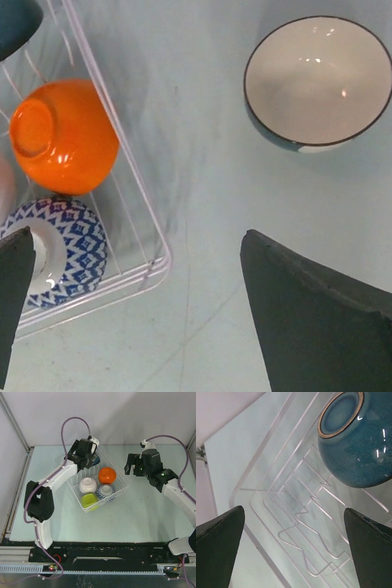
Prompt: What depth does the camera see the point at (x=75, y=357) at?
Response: 362 mm

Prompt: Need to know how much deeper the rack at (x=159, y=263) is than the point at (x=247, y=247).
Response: 222 mm

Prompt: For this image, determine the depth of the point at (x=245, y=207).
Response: 367 mm

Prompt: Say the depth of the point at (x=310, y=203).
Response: 363 mm

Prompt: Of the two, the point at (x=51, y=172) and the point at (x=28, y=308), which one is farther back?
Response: the point at (x=28, y=308)

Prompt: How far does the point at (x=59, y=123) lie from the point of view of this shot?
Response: 296 mm

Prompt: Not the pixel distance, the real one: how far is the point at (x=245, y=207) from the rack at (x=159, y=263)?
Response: 102 mm

